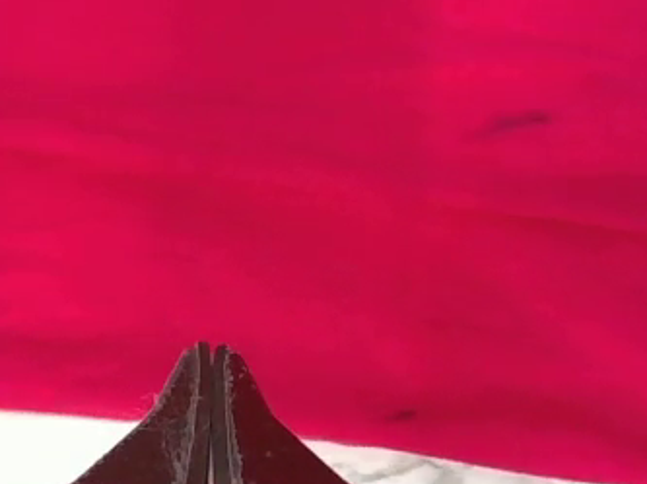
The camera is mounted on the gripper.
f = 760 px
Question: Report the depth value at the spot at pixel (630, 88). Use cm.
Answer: 23.6 cm

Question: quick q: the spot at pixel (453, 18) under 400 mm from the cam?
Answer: Yes

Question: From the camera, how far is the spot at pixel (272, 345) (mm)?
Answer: 248 mm

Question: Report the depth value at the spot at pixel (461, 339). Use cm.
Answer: 24.0 cm

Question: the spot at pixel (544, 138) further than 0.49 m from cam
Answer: No

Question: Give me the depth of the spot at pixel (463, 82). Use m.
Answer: 0.240 m

